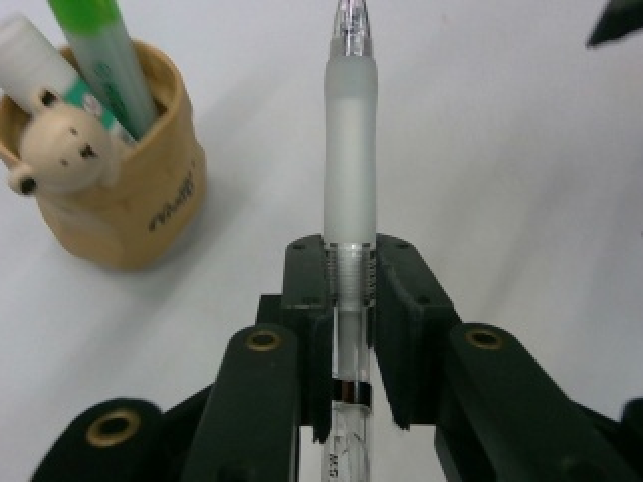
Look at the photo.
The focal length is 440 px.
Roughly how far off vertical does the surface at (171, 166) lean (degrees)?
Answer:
2
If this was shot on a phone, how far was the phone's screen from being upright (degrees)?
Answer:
65
